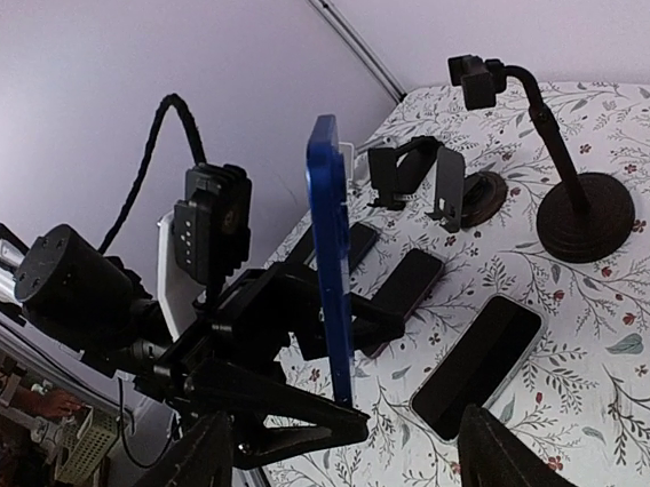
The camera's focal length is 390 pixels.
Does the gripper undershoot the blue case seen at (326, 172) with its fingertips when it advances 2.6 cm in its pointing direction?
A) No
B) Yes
B
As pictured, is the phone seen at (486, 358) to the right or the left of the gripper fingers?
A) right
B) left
A
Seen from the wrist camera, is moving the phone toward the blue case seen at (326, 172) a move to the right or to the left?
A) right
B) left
B
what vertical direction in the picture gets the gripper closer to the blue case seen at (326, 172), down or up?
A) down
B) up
B
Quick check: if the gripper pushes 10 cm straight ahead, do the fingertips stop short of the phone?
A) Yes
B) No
A
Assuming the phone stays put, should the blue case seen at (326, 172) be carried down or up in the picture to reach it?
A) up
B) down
B
